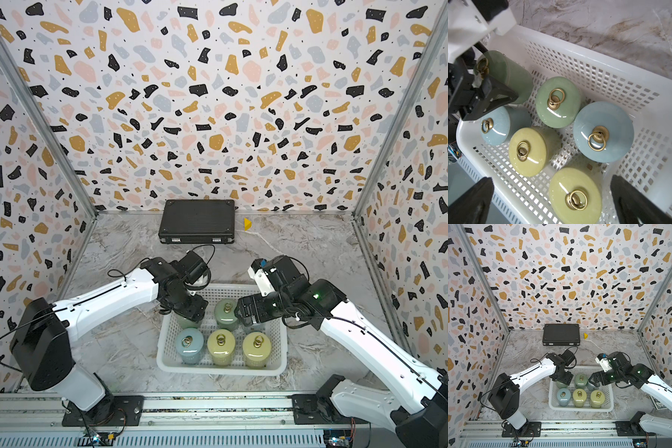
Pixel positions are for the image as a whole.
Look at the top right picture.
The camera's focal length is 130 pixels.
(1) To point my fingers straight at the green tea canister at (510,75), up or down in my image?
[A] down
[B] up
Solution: [B]
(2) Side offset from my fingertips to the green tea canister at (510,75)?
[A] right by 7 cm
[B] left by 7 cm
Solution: [B]
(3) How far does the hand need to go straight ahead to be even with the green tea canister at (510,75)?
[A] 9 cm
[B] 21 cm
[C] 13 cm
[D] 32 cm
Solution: [C]
